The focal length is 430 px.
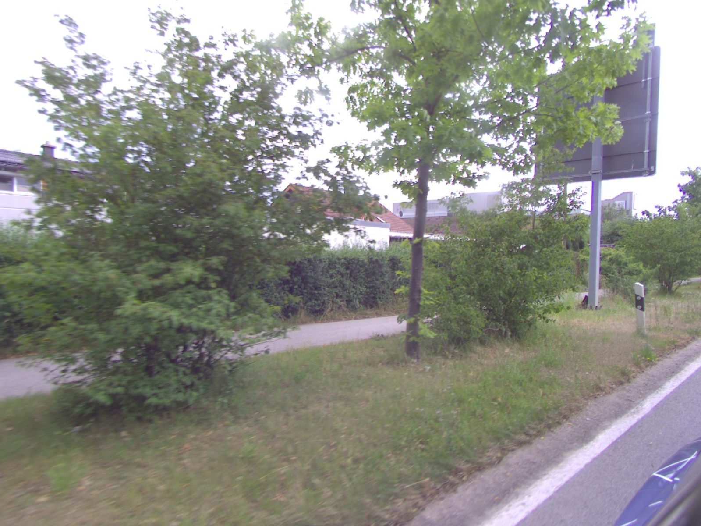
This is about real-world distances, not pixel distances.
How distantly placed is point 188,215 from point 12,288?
1765 millimetres

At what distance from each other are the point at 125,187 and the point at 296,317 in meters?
7.69

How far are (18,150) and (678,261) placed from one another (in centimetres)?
2113

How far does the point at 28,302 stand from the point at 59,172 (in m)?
1.25

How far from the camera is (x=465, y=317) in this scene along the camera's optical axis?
6614 mm

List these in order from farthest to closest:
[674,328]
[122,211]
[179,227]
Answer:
[674,328] → [179,227] → [122,211]

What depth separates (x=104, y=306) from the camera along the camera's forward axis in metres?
3.61

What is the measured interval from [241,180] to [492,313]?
5231mm

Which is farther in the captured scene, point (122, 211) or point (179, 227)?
point (179, 227)

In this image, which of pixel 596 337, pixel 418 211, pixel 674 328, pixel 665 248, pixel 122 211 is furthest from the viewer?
pixel 665 248

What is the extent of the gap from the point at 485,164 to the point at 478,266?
10.0 feet

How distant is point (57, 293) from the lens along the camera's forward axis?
3.45 metres

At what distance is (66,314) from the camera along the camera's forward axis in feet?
11.1

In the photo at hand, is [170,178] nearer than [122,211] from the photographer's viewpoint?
No

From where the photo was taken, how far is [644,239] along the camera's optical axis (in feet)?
65.2

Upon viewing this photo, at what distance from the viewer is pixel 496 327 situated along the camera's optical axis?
738 cm

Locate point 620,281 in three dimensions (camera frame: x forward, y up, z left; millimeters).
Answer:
(15627, -588, -9175)

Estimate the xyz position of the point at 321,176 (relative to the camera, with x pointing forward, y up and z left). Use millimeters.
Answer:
(3717, 710, 251)

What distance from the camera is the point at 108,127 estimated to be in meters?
2.84

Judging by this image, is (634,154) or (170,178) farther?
(634,154)

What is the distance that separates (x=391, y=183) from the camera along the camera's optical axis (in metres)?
6.94

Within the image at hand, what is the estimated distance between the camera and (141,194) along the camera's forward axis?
339 cm

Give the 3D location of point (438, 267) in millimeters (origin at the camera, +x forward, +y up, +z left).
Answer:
(8014, -75, -1571)
